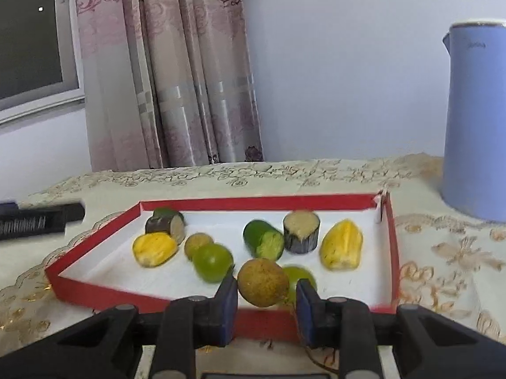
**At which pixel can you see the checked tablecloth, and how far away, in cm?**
I can't find the checked tablecloth in this picture.

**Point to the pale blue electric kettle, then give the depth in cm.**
[505, 119], 27.7 centimeters

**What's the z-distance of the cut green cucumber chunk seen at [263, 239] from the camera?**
29.6 centimeters

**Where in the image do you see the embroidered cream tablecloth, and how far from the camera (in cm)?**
[496, 278], 22.5 centimeters

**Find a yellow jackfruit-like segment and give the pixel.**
[342, 251]

